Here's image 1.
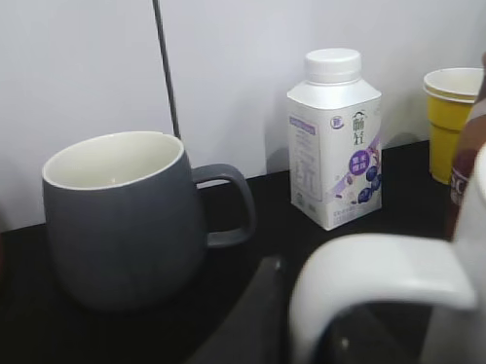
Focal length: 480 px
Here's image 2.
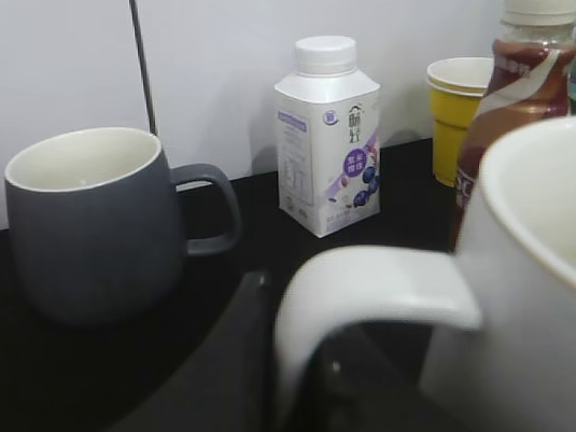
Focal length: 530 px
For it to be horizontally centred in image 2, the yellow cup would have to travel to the left.
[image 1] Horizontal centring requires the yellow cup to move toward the left.
